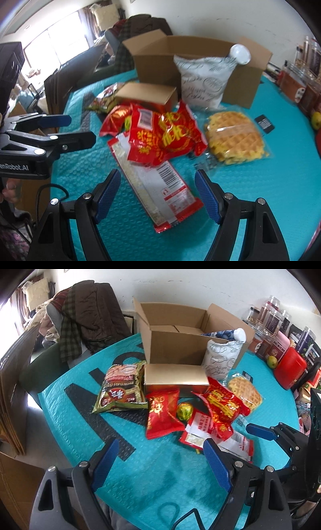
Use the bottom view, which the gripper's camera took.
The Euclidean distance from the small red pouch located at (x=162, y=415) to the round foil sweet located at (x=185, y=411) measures 3 cm.
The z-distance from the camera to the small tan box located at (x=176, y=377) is 18 cm.
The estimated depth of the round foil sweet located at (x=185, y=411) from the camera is 17 cm.
